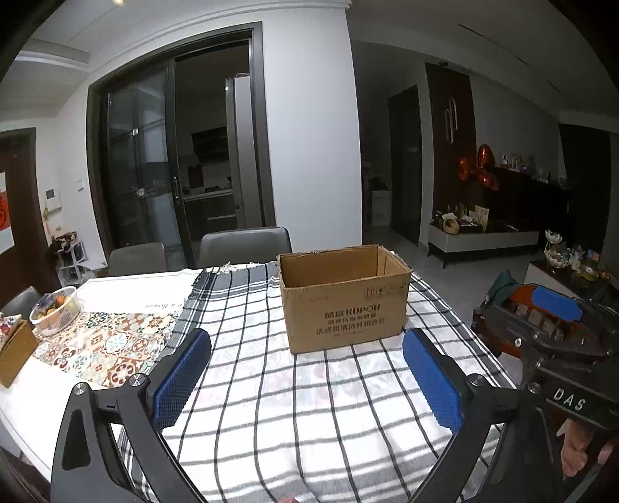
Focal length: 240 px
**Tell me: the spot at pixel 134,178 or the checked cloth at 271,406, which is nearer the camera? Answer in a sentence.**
It looks like the checked cloth at 271,406 is nearer.

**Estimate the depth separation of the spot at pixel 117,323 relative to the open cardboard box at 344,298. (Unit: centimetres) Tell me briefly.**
13.1 cm.

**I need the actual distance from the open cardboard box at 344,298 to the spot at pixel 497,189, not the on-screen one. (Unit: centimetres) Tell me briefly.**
Estimated: 267.2 cm.

